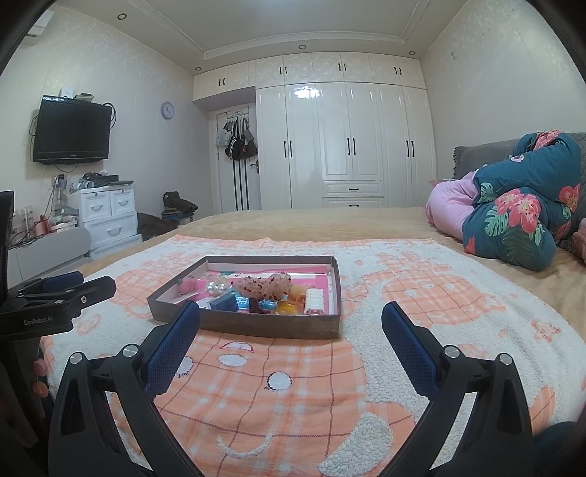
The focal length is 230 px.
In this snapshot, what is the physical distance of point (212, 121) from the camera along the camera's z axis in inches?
127.16

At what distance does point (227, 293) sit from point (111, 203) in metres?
1.576

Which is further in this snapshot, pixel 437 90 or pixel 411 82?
pixel 411 82

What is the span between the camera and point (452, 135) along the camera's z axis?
74.26 inches

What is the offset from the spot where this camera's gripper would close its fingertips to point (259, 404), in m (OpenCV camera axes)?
(-0.030, 0.113, 0.036)

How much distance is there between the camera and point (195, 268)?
1.524 ft

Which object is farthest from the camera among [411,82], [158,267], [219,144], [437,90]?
[219,144]

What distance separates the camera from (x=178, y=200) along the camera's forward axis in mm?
2369

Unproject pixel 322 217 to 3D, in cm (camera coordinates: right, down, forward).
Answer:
(18.5, -13.7, 130.8)

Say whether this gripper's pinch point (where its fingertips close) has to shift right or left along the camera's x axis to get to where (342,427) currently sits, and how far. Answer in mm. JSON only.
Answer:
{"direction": "right", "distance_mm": 41}

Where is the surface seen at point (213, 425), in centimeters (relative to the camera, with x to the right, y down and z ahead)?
(-6.6, 15.7, 13.5)

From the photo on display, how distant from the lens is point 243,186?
340.8cm

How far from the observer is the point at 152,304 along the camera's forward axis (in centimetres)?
30.3

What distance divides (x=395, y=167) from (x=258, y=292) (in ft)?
9.271

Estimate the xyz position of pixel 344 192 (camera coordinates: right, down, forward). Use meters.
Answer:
(0.674, -0.617, 2.734)

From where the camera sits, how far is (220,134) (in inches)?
127.26

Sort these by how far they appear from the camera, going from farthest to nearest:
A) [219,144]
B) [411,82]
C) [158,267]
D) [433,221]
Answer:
1. [219,144]
2. [411,82]
3. [433,221]
4. [158,267]

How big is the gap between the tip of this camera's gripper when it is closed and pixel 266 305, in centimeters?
19.4

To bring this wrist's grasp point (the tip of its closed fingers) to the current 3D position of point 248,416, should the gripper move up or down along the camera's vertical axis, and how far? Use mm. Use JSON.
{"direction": "down", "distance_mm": 116}

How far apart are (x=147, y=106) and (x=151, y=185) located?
94.6 centimetres

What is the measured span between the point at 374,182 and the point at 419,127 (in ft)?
3.482

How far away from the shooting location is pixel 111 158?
1472mm

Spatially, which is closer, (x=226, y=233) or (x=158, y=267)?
(x=158, y=267)

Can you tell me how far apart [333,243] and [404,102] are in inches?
110.37

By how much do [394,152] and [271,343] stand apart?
2909 mm

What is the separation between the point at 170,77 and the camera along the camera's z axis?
205.5 centimetres
